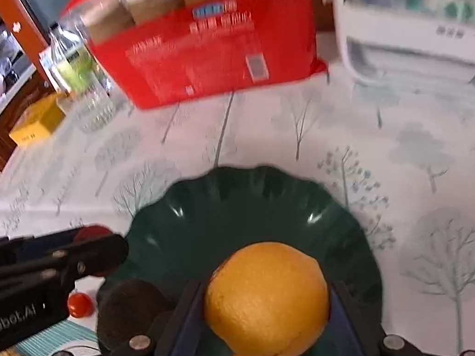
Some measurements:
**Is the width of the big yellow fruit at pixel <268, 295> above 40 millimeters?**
Yes

